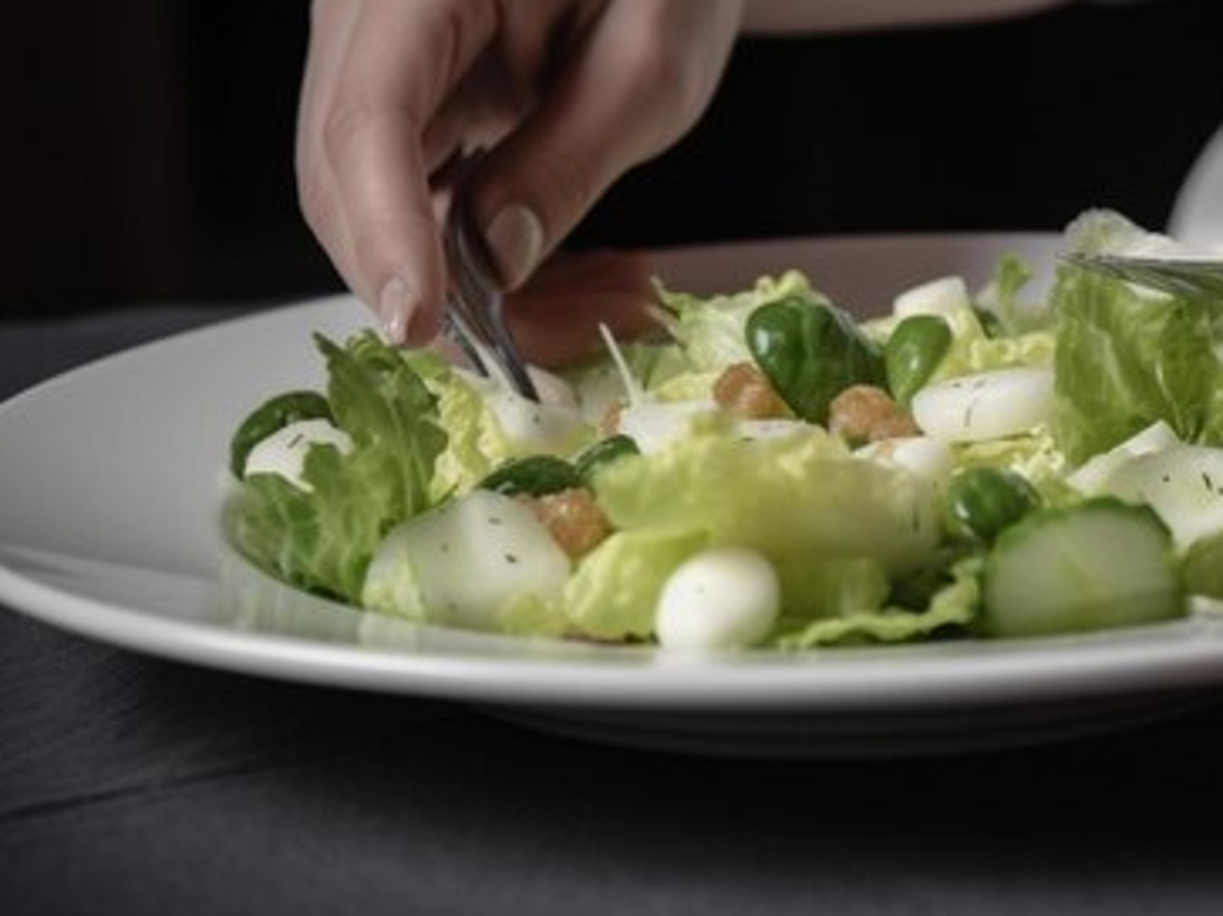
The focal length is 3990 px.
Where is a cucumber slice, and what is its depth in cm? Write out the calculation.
Pixel: (1083, 570)
Edges: (985, 587), (1174, 557)
Size in pixels = √((1174 − 985)² + (587 − 557)²) = 191 px
True size ≈ 2.7 cm
Depth = focal length × true size / size in pixels = 3990 × 2.7 / 191 = 56.4 cm
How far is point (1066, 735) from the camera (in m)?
0.55
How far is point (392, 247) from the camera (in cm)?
67.4
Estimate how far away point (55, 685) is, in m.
0.60
